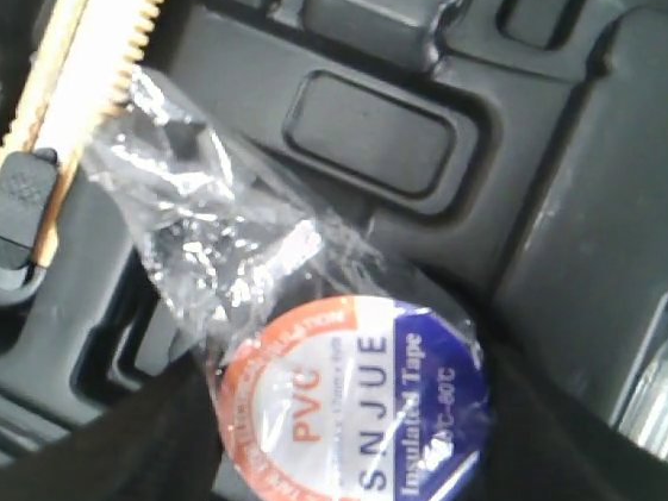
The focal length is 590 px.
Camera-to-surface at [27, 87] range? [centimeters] 15.5 cm
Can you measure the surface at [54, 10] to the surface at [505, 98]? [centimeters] 11.8 cm
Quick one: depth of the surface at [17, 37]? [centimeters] 15.6 cm
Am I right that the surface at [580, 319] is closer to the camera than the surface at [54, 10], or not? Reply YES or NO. YES
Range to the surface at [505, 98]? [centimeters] 13.5 cm
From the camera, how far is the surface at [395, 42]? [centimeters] 13.7 cm
